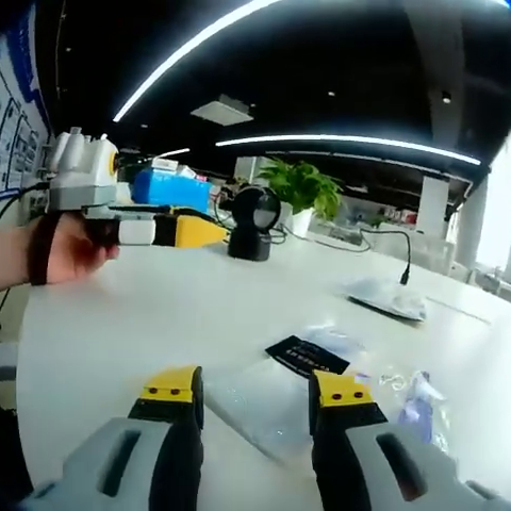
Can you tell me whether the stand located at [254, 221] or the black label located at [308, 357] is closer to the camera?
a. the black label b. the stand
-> a.
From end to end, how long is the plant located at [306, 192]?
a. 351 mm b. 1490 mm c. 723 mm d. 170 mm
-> a.
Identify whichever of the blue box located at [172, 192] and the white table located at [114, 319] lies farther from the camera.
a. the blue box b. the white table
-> a.
